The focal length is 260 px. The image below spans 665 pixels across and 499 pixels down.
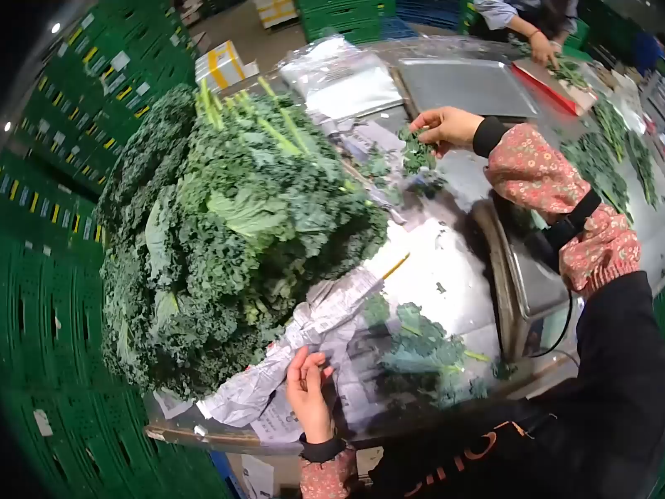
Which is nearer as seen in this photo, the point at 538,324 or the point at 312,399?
the point at 312,399

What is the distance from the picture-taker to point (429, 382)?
0.413 meters

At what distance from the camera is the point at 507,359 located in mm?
387

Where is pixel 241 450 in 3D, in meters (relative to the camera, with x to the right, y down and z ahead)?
(-0.226, 0.455, 0.426)

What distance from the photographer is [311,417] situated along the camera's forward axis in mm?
308

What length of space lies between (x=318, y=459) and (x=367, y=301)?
295 mm

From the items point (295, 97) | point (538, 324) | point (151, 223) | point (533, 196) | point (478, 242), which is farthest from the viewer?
point (295, 97)

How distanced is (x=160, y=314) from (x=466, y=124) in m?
0.484

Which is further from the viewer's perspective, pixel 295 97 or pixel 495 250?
pixel 295 97

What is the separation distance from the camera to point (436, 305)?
463mm

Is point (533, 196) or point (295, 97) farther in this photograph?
point (295, 97)

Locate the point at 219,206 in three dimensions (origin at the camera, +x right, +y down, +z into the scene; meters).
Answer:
(-0.125, -0.047, 0.262)

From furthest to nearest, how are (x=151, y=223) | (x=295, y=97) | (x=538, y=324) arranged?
1. (x=295, y=97)
2. (x=538, y=324)
3. (x=151, y=223)

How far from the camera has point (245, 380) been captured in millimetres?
426

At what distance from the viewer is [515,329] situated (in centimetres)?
36.8

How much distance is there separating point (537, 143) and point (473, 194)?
0.332 meters

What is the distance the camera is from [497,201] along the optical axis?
37.3 cm

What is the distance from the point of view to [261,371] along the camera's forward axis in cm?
42.7

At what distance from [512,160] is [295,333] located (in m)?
0.421

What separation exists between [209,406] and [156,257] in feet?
1.140

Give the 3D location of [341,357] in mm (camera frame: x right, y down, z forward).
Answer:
(13, 205, 457)

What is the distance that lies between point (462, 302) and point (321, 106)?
586 mm

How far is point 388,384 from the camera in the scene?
436 millimetres
